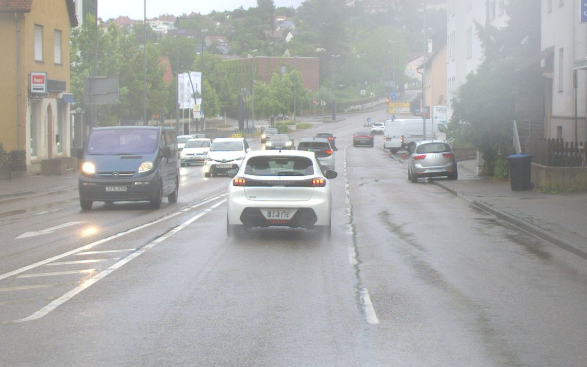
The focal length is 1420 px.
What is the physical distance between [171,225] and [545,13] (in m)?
30.0

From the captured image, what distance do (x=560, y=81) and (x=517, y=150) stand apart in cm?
339

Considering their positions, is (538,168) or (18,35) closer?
(538,168)

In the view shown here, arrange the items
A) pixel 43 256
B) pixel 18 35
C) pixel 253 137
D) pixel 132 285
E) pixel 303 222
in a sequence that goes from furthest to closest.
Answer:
1. pixel 253 137
2. pixel 18 35
3. pixel 303 222
4. pixel 43 256
5. pixel 132 285

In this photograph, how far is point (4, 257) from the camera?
761 inches

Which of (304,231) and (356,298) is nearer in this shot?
(356,298)

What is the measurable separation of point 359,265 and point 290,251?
2.98 meters

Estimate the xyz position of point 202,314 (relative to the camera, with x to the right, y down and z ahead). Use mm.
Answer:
(-853, 1214, 13293)

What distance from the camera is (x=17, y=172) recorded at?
52.6 m

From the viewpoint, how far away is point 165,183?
108ft

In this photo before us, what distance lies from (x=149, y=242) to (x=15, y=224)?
569 cm

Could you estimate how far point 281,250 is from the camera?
21.3 metres

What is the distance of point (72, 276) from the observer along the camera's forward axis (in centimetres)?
1684

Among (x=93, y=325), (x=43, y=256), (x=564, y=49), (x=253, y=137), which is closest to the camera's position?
(x=93, y=325)

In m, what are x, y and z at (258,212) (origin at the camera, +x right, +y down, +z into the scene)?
(-0.54, 0.44, 21.87)

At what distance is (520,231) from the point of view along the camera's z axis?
27.2 metres

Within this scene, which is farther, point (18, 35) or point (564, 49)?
point (18, 35)

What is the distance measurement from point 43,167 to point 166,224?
95.0 feet

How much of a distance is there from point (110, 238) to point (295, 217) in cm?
347

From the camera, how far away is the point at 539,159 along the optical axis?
138 feet

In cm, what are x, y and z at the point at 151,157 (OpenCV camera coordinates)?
(-333, -60, 3321)

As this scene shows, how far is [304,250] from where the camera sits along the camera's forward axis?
21.8 metres

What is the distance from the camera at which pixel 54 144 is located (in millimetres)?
57544
